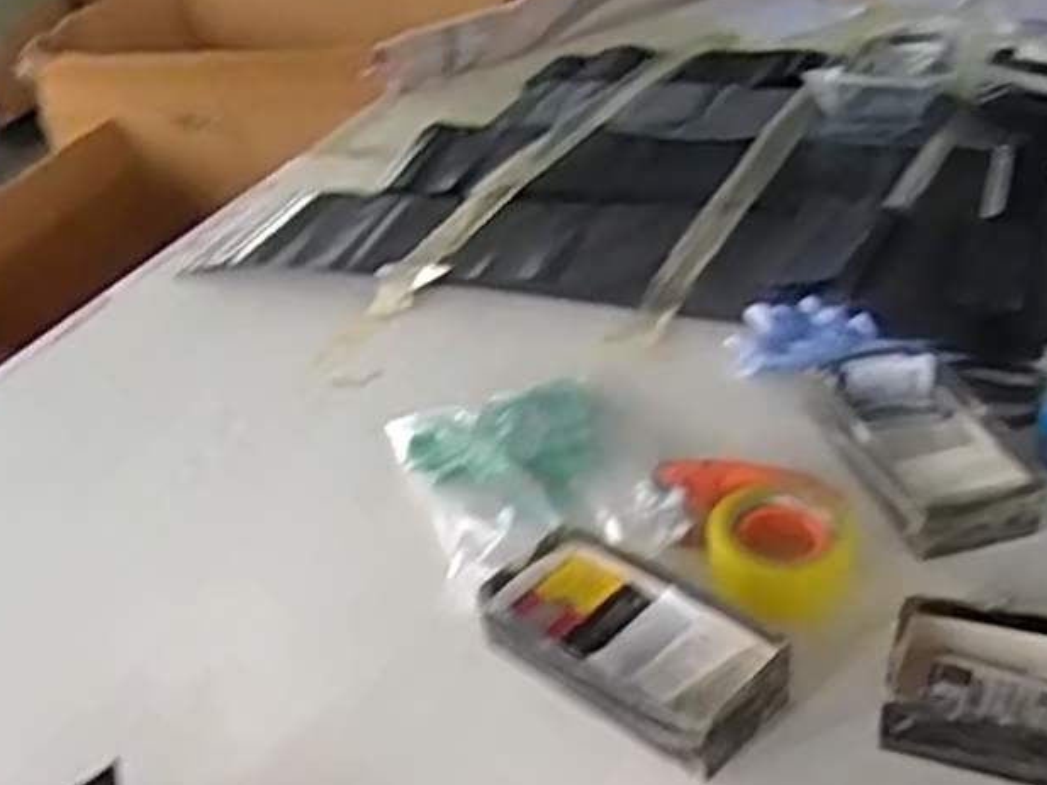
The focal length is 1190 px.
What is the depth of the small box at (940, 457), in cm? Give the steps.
Edges: (862, 357), (1003, 542)
True span: about 20.0 cm
Span in pixels = sqrt((1003 - 862)^2 + (542 - 357)^2) = 233 px
Distance = focal length * true span / span in pixels = 1190 * 20.0 / 233 = 102.1 cm
